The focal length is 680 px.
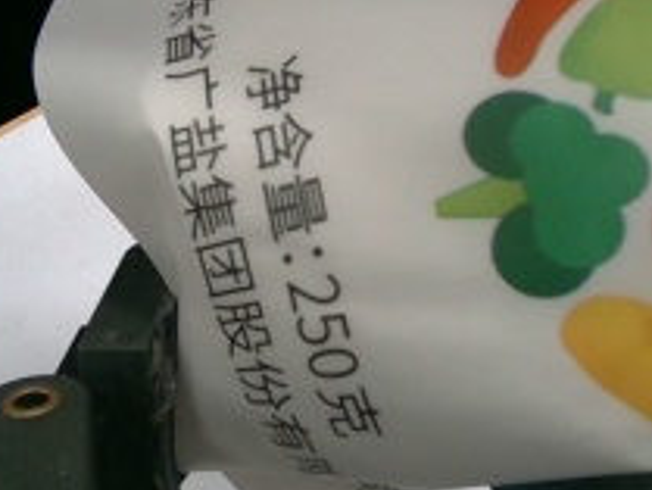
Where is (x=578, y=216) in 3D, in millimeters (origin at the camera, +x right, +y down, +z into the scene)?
(22, -3, 63)

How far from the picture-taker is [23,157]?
375 mm

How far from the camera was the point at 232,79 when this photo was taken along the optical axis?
0.07 meters

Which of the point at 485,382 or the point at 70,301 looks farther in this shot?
the point at 70,301

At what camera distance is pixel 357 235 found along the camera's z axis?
0.215 ft

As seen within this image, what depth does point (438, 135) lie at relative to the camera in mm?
64

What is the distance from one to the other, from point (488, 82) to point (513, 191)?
0.01 meters

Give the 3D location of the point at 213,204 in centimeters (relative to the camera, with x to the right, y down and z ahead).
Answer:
(-1.2, -0.4, 6.8)

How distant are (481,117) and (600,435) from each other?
0.102 feet

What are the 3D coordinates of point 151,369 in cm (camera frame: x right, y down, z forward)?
(-1.9, 1.4, 7.3)

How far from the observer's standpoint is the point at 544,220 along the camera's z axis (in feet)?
0.21

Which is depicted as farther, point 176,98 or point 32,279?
point 32,279

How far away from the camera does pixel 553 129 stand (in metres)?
0.06

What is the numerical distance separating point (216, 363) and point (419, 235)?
0.086 feet

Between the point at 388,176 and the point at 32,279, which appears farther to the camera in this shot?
the point at 32,279

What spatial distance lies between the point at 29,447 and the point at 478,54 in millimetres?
56

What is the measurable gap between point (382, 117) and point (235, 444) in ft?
0.13

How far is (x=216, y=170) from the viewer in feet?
0.22

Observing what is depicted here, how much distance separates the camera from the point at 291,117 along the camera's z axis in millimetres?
67

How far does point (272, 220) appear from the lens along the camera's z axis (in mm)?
67
